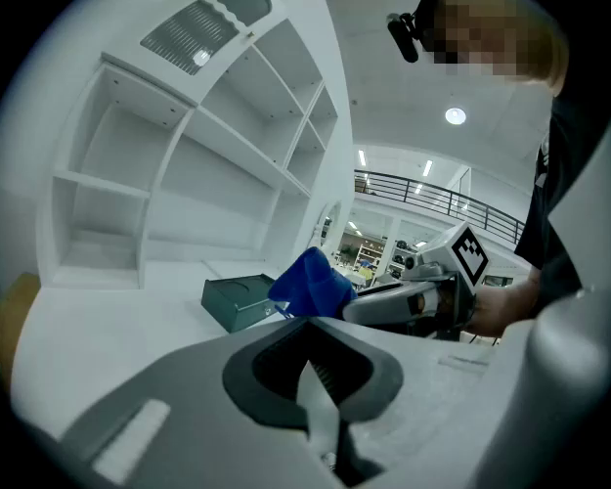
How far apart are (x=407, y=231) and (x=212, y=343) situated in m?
4.788

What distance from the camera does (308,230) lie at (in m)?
1.470

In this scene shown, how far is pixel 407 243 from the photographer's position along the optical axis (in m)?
3.804

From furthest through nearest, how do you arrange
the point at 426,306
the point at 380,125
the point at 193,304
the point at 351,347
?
the point at 380,125
the point at 193,304
the point at 426,306
the point at 351,347

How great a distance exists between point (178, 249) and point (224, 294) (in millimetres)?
413

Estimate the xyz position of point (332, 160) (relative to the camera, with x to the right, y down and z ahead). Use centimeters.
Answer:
(28.8, -88.1, 142.0)

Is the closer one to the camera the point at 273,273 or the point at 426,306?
the point at 426,306

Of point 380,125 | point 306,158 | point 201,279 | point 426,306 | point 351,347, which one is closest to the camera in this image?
point 351,347

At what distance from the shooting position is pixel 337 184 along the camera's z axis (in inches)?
67.25

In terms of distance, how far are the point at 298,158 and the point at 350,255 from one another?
4.755 meters

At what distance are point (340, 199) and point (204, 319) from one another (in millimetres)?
1932

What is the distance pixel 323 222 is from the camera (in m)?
1.616

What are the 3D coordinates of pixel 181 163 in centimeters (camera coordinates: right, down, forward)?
(-50.3, -32.7, 44.9)

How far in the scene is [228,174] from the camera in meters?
0.644

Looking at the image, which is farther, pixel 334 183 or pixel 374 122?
pixel 374 122

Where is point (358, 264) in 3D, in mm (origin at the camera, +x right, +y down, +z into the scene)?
(1875, 716, 5064)

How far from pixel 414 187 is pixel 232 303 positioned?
16.574 feet

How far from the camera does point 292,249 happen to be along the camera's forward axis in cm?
89.3

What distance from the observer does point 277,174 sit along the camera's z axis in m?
0.643

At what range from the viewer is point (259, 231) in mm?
950

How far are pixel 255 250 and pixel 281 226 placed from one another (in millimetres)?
236

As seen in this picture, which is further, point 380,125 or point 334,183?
point 380,125

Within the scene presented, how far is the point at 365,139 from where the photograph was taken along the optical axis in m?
3.996
